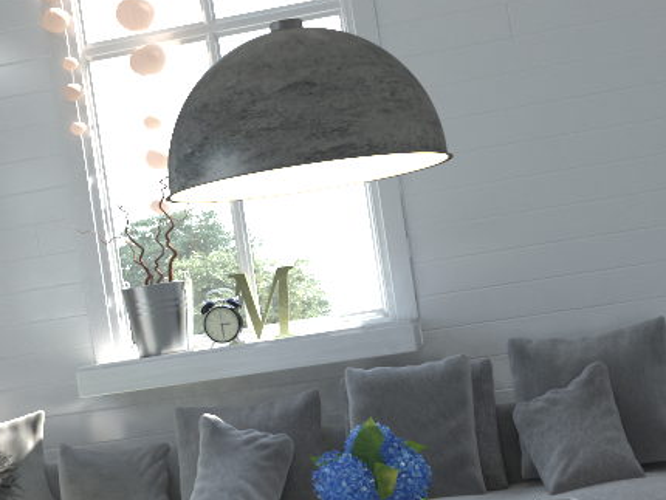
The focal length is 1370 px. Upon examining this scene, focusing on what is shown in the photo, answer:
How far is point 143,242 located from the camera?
20.5 feet

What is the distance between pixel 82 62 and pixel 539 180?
6.98 ft

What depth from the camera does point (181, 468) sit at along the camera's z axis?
18.5ft

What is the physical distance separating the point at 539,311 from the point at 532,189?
523 millimetres

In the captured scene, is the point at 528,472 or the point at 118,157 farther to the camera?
the point at 118,157

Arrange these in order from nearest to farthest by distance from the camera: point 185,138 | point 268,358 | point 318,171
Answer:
point 185,138 < point 318,171 < point 268,358

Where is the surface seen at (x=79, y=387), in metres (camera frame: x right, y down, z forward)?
(-1.10, 0.60, 5.91)

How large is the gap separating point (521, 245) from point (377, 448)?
3.26 m

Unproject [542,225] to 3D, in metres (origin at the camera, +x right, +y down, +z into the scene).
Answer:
(0.89, -0.10, 5.91)

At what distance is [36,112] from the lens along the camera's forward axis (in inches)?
247

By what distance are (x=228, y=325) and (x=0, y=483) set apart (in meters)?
1.16

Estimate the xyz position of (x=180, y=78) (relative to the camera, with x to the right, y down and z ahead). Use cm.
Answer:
(-69, -77, 624)

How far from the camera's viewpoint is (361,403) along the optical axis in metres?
5.41

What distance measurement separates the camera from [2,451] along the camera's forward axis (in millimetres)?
5715

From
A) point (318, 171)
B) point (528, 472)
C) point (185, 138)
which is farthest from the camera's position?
point (528, 472)

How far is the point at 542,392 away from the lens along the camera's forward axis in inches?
212

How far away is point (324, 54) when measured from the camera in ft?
8.74

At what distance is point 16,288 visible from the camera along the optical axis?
627 centimetres

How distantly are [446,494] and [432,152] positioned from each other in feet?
9.16

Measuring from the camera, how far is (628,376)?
5.35m

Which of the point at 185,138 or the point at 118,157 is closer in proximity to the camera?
the point at 185,138

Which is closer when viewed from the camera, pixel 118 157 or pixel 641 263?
pixel 641 263

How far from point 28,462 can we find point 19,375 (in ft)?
1.97
